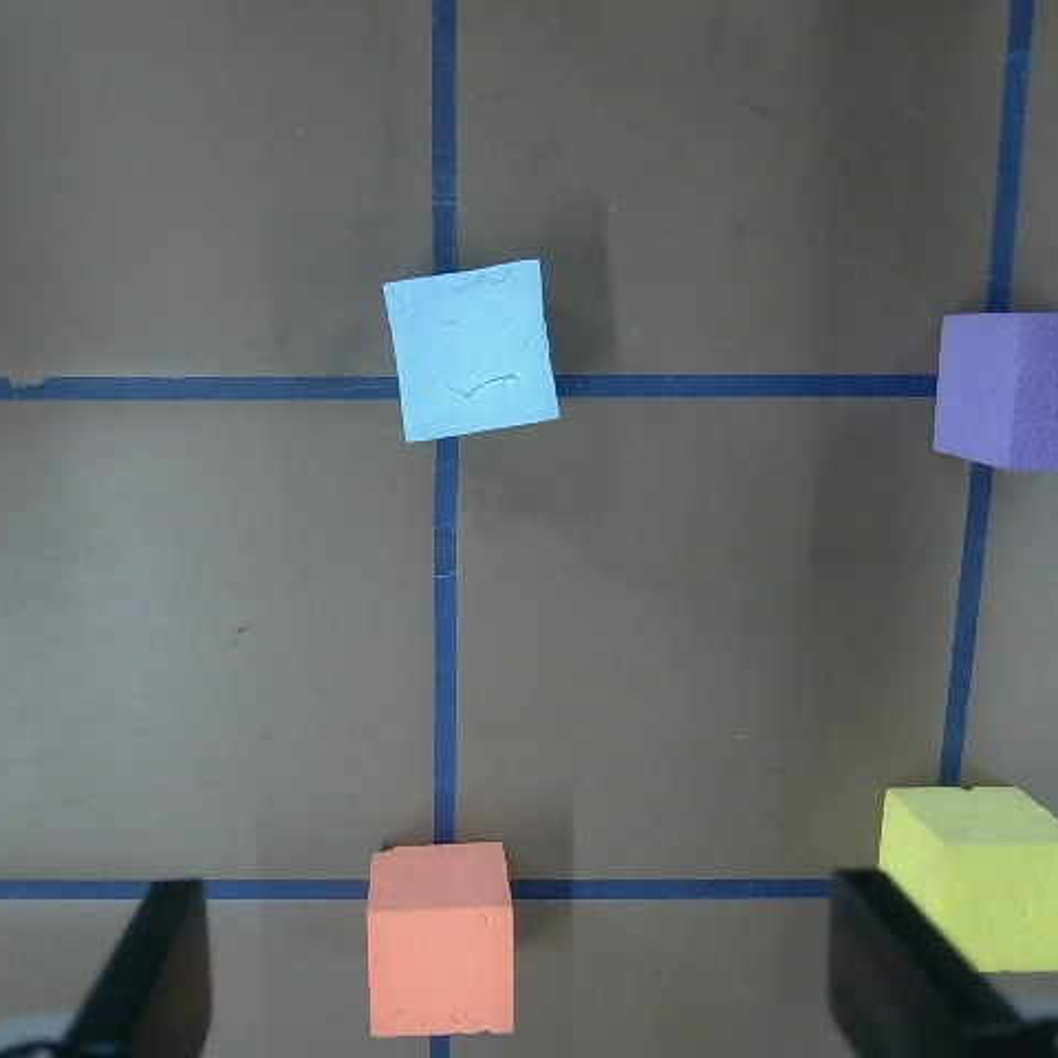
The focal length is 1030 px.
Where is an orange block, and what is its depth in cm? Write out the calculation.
Pixel: (441, 937)
Edges: (369, 940), (514, 940)
Apparent size = 514 - 369 = 145 px
True size ≈ 6.0 cm
Distance from the camera = focal length × true size / apparent size = 1030 × 6.0 / 145 = 42.6 cm
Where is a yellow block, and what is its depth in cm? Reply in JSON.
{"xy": [979, 878], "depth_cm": 41.9}
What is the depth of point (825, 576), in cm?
45.9
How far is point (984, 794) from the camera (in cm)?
46.8
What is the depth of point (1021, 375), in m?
0.382
